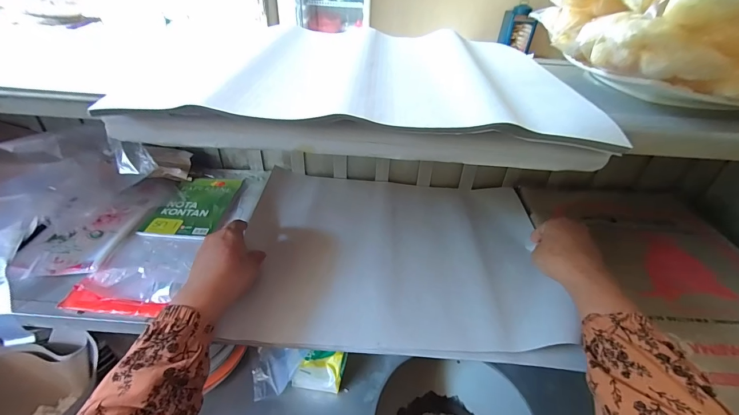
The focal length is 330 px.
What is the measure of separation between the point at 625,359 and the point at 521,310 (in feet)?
0.385

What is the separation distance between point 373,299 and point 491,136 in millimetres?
247

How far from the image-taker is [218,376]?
28.42 inches

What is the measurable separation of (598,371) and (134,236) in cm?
59.4

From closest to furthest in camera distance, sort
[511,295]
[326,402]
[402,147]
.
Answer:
1. [402,147]
2. [511,295]
3. [326,402]

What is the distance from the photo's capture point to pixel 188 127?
11.32 inches

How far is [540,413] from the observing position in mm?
717

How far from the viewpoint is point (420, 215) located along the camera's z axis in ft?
1.808

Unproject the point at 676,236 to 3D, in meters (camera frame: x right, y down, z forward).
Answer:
(0.476, 0.046, 0.517)

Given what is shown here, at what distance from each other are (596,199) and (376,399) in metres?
0.598

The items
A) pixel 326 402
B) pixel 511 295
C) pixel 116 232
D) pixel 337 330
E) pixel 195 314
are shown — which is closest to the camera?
pixel 195 314

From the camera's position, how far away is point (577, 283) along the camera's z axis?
0.368 meters

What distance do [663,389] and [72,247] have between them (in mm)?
671

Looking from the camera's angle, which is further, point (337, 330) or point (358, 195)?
point (358, 195)

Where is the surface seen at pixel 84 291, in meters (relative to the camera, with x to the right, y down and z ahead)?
(-0.344, 0.102, 0.404)

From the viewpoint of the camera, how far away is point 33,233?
47.0 centimetres

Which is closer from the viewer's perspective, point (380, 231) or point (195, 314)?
point (195, 314)

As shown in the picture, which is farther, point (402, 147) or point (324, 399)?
point (324, 399)

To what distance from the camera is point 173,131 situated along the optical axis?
0.294 metres

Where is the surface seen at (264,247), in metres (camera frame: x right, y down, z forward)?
(-0.150, 0.058, 0.478)

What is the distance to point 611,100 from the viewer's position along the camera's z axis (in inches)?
16.84

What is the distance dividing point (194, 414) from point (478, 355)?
11.49 inches

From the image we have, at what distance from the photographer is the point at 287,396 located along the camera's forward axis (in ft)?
2.409
